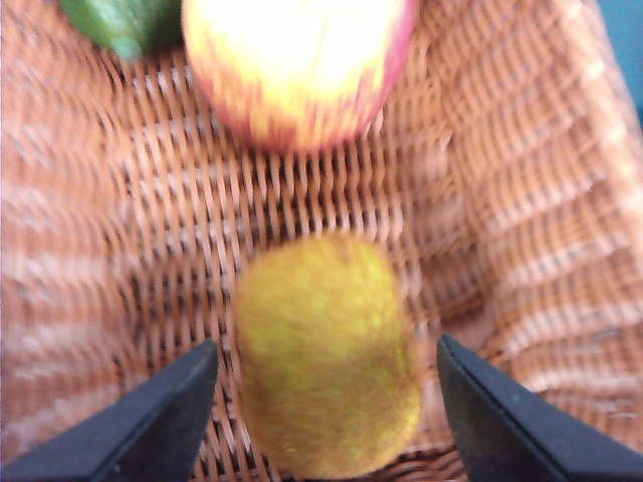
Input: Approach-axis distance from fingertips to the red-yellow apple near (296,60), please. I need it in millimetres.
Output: Roughly 25 millimetres
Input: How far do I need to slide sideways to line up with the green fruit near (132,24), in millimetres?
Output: 66 millimetres left
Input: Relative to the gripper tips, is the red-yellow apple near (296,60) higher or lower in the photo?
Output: Higher
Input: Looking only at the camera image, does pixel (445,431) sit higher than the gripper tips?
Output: No
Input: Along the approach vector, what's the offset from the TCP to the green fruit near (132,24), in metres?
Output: Roughly 0.063 metres
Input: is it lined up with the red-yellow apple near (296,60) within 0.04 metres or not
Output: No
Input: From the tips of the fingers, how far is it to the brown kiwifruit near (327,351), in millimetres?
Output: Roughly 5 millimetres
